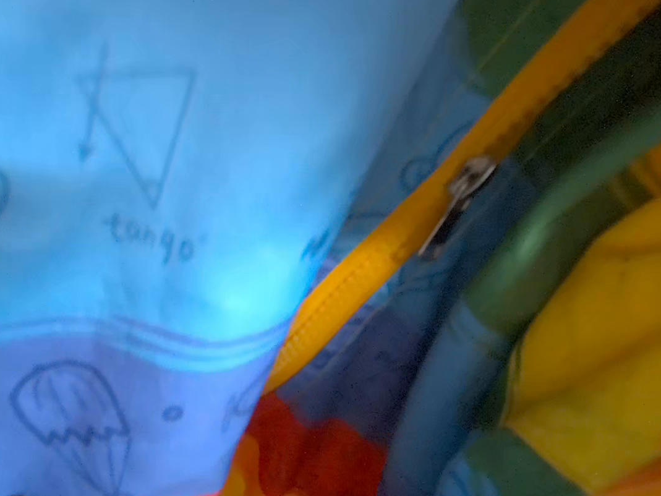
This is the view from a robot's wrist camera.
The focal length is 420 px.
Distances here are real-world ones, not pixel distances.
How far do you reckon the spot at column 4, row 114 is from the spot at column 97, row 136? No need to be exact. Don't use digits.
thirteen millimetres
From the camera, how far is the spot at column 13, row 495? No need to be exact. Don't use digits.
seventy-four millimetres
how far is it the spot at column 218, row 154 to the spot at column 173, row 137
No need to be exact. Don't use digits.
seven millimetres
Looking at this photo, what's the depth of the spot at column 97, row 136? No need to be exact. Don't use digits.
fifty-eight millimetres
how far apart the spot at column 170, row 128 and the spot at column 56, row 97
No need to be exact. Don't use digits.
seventeen millimetres
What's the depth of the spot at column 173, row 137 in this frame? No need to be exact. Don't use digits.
sixty-one millimetres
